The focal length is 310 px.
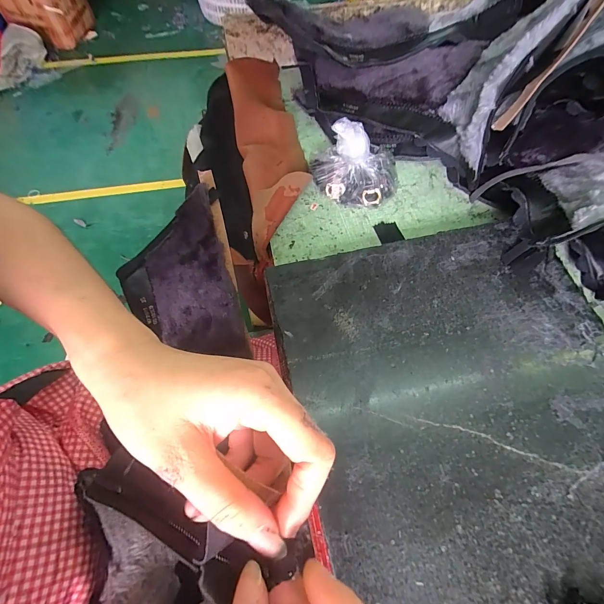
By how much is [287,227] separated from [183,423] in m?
0.270

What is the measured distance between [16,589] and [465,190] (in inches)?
22.15

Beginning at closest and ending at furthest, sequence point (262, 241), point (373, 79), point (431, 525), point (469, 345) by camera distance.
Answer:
point (431, 525) < point (469, 345) < point (262, 241) < point (373, 79)

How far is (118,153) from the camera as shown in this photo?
4.905 ft

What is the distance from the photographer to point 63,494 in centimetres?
27.1

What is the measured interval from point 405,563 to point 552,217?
0.329 m

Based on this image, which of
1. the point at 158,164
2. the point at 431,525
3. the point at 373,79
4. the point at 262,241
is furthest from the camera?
the point at 158,164

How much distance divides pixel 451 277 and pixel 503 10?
33.4cm

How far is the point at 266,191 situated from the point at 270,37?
28.4 cm

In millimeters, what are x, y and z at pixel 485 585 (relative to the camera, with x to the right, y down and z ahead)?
(124, 192, 211)

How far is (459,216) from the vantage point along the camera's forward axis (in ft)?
1.239

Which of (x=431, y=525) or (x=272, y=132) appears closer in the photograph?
(x=431, y=525)

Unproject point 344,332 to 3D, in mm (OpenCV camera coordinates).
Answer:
(39, 28, 290)

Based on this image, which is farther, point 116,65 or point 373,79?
point 116,65

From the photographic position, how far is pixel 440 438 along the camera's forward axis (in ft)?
0.823

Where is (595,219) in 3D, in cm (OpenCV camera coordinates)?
(25.3, -7.2, 27.1)

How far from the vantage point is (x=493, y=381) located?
0.270m

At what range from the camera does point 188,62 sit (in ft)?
5.865

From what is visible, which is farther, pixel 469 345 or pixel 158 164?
pixel 158 164

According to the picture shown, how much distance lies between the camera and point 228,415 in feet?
0.469

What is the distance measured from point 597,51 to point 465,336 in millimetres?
266

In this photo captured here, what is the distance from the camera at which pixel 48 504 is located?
10.21 inches

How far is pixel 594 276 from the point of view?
1.099 feet
